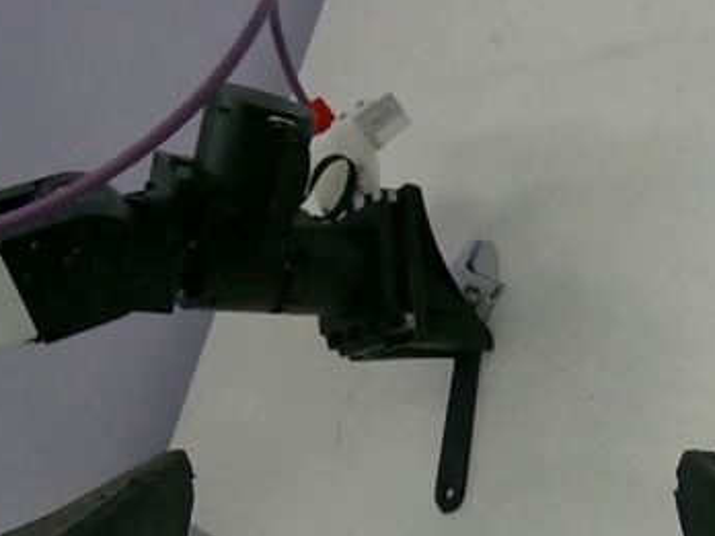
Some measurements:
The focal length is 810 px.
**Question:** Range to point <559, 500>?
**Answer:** 45.1cm

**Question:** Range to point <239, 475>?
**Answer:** 70.9cm

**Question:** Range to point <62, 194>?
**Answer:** 38.9cm

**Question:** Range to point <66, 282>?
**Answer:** 39.2cm

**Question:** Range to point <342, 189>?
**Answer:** 49.3cm

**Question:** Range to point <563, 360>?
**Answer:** 48.7cm

